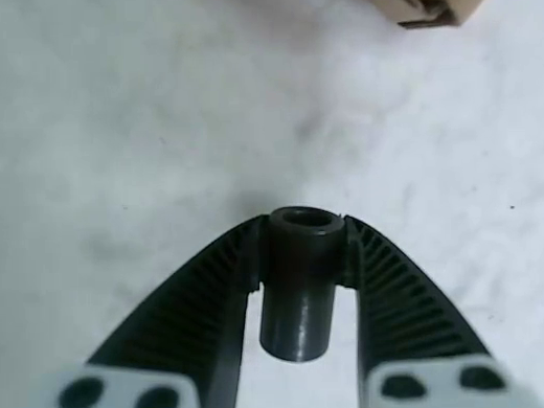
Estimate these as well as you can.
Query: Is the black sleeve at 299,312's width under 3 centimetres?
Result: Yes.
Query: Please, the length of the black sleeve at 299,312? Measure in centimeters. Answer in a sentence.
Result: Tip to tip, the black sleeve at 299,312 measures about 4.0 centimetres.
